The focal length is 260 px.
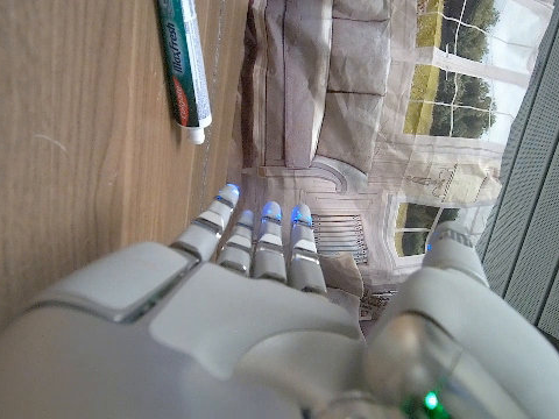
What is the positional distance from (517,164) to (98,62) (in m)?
1.905

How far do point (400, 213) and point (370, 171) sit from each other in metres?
0.161

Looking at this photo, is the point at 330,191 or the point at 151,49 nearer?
the point at 151,49

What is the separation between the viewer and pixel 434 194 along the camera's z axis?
72.0cm

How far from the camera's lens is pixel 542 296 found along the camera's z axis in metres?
1.169

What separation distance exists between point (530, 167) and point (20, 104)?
74.83 inches

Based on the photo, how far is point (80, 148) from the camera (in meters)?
0.161

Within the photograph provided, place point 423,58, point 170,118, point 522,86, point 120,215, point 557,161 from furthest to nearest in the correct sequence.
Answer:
point 557,161, point 522,86, point 423,58, point 170,118, point 120,215

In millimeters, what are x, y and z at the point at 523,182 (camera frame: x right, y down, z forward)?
(1339, -137, 1339)

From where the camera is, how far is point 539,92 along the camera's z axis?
1331mm

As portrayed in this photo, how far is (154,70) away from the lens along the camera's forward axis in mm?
234

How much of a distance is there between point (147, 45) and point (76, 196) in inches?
4.89

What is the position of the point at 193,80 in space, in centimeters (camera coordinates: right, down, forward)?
(-8.0, -11.3, 25.9)

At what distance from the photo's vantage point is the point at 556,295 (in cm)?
111.4

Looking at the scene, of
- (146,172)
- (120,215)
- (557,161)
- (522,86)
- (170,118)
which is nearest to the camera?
(120,215)

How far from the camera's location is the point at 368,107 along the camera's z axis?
662 millimetres

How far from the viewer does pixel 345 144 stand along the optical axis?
710 mm

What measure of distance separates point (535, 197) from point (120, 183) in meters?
1.809

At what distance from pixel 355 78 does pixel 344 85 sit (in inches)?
1.22

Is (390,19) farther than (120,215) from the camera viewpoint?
Yes

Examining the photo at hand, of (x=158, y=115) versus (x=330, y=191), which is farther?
(x=330, y=191)

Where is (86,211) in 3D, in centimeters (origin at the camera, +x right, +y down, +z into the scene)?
(-12.1, 0.2, 17.4)

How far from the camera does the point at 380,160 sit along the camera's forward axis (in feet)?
2.296
